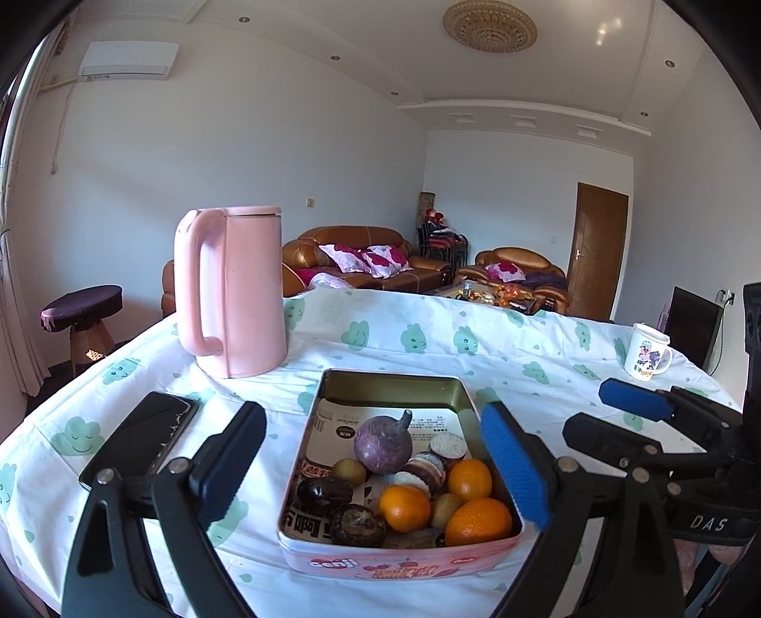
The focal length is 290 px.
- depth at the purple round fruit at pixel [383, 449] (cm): 21
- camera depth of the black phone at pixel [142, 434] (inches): 8
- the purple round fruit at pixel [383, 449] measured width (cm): 5
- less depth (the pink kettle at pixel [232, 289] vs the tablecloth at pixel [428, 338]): pink kettle
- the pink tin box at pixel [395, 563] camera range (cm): 12
